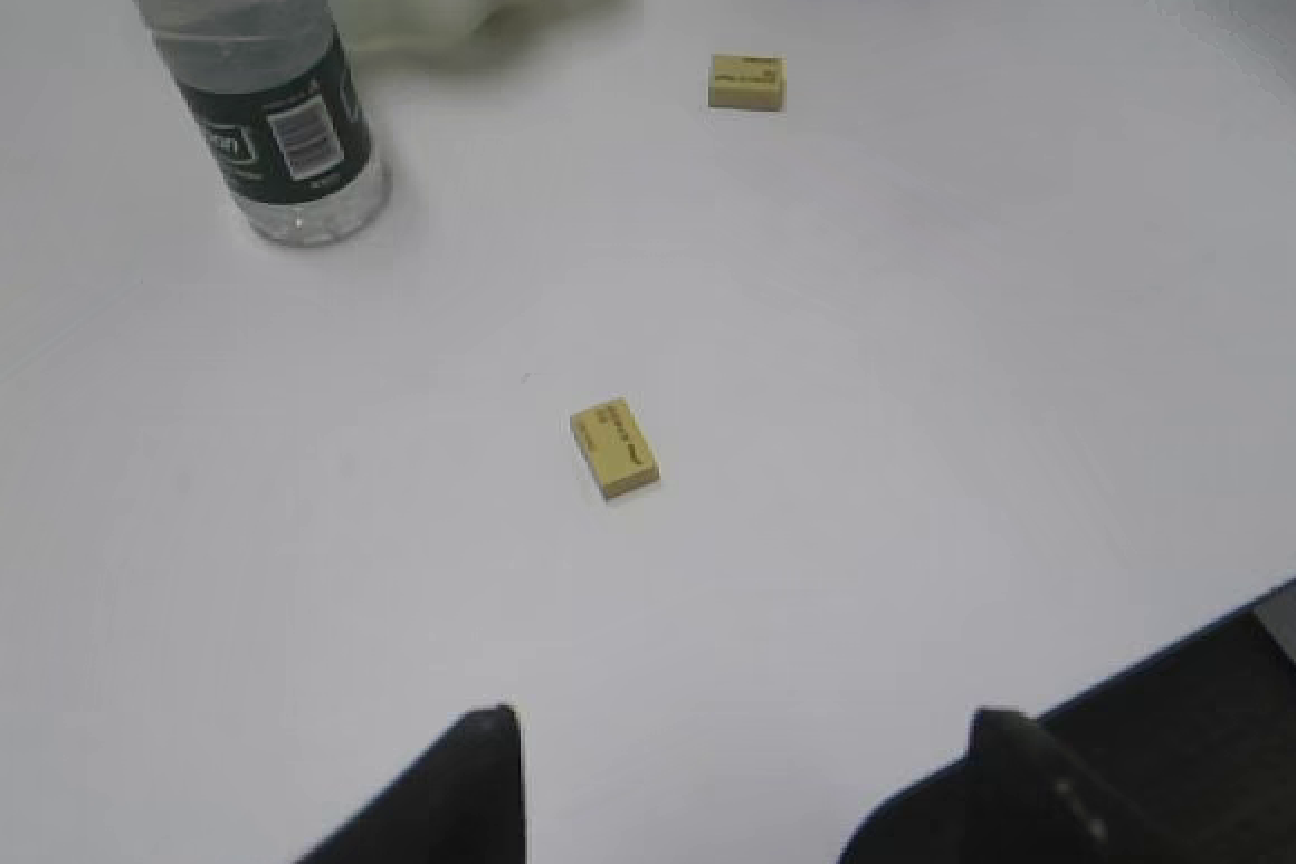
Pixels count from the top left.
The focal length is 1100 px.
Which way in the image would the bottle at <255, 63> need to slide to cover the yellow eraser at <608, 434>, right or left?
Right.
Sweeping the bottle at <255, 63> away from the yellow eraser means moving it which way in the image, left or right?
Left.
If pixels are streamed from the bottom row upward, does the bottle at <255, 63> arrive after the yellow eraser?
Yes.
